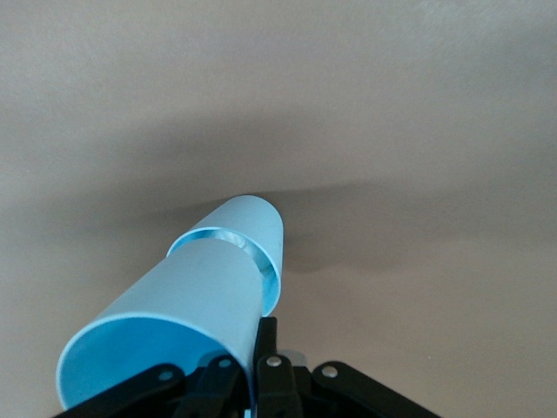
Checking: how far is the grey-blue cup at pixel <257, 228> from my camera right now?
205 mm
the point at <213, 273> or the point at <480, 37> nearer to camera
The point at <213, 273>
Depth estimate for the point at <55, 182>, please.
299 mm
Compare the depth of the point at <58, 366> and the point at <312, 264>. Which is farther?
The point at <312, 264>
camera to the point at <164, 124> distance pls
263 mm
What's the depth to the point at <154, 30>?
236 mm
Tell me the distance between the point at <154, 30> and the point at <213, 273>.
190 mm
